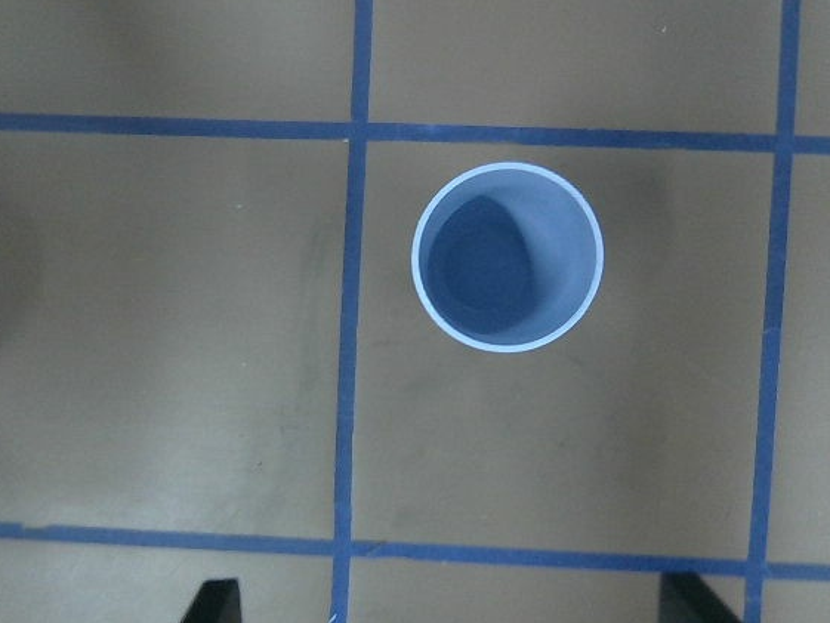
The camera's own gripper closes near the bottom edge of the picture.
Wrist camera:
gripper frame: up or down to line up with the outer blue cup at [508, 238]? up
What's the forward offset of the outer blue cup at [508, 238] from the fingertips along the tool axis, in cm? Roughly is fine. 23
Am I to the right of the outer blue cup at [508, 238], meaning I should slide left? No
